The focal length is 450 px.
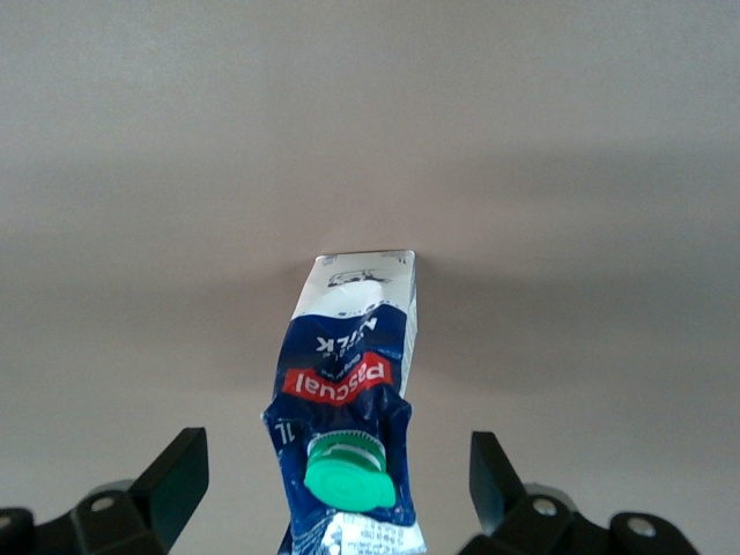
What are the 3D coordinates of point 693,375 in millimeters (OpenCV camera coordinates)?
(258, 77, 357)

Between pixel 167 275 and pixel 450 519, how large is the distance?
0.348 metres

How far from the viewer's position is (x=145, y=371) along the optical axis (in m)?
0.390

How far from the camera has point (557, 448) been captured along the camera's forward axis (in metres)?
0.394

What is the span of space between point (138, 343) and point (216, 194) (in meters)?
0.155

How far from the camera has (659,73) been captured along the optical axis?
0.277m

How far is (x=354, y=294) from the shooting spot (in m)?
0.253

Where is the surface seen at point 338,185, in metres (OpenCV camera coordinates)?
(-0.025, -0.066, 0.317)

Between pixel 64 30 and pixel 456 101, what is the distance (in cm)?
25.9

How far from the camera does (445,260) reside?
1.094 ft

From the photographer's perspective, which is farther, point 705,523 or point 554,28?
point 705,523

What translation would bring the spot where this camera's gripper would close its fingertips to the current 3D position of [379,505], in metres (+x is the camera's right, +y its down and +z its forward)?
(0.013, 0.025, 0.003)

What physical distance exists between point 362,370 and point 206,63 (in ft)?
0.762

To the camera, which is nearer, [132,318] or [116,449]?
[132,318]

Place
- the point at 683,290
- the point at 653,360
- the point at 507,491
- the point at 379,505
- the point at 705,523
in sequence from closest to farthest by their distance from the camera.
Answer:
1. the point at 507,491
2. the point at 379,505
3. the point at 683,290
4. the point at 653,360
5. the point at 705,523

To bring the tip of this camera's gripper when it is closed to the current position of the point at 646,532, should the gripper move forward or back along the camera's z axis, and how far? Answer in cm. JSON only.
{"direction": "back", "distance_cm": 7.1}

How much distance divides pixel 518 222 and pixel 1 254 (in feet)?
1.321

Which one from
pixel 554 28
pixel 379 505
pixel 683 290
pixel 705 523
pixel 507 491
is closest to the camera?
pixel 507 491

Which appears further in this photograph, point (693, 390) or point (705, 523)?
point (705, 523)

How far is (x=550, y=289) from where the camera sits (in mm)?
337

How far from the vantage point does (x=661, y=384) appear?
36.2 centimetres

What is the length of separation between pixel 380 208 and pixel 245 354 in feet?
0.555

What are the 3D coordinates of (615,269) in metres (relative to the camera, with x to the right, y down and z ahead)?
(0.179, -0.007, 0.328)

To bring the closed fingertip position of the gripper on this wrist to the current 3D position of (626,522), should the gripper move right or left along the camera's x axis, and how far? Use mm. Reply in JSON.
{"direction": "right", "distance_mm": 67}

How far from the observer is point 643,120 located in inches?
11.32

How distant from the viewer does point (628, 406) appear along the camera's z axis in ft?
1.222

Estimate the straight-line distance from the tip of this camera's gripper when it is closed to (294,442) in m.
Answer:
0.021
